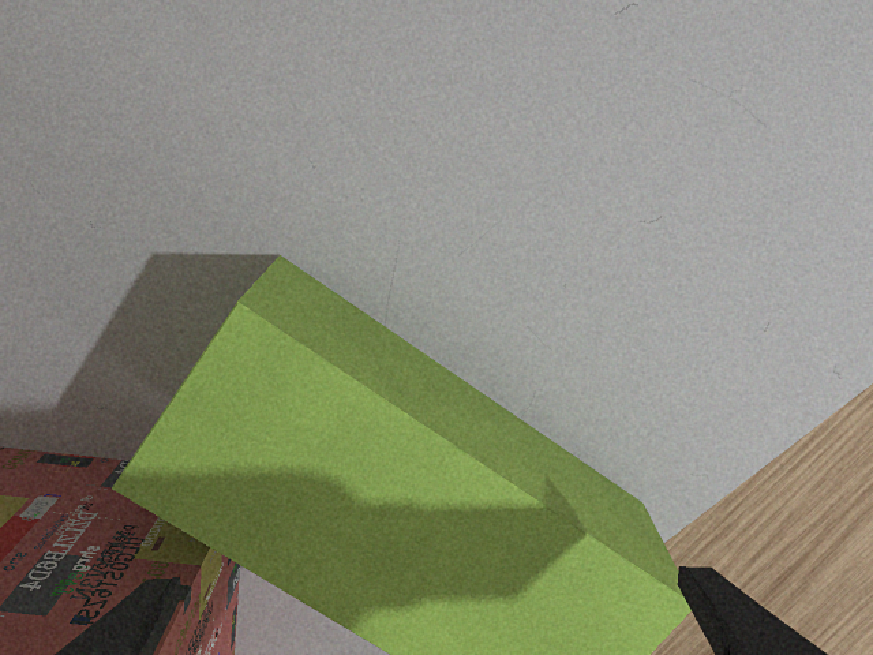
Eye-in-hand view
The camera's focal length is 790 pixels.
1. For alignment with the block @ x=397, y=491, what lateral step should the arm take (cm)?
0.8 centimeters left
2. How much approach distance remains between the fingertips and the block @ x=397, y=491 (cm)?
3.3 centimeters
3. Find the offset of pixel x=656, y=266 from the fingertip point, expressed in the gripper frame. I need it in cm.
7.0 centimeters right, 5.2 centimeters up and 8.7 centimeters forward
